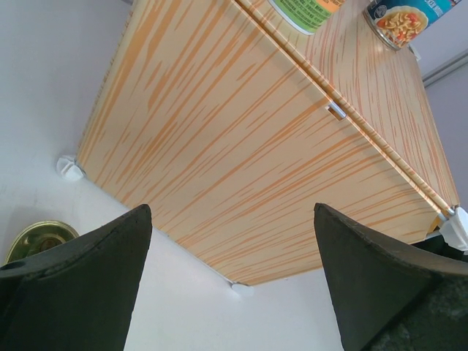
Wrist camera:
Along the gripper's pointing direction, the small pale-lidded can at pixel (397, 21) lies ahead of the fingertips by 33.5 centimeters.
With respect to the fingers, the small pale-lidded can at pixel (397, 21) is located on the right.
